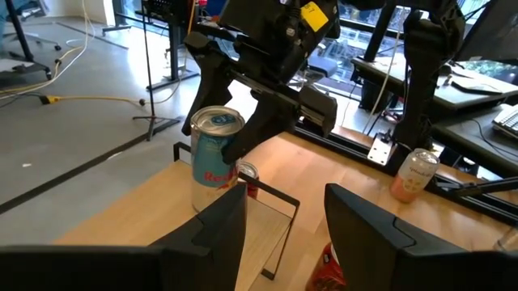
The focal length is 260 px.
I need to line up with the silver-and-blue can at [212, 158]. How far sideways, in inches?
Left by 2.3 inches.

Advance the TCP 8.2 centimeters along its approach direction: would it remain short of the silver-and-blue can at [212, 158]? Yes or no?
Yes.

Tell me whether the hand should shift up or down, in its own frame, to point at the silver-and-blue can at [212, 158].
Down.

